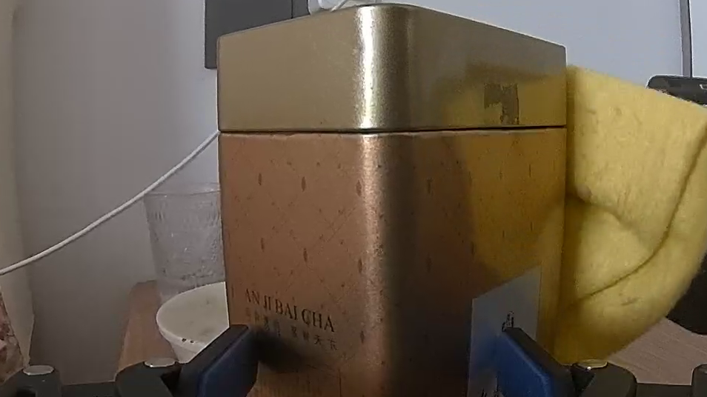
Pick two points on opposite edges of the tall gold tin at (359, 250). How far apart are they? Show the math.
Real size ≈ 9.1 cm
Endpoints: (224, 254), (561, 245)
Apparent size = √((561 − 224)² + (254 − 245)²) = 337 px
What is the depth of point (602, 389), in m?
0.09
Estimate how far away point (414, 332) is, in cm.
11.3
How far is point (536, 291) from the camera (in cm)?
14.8
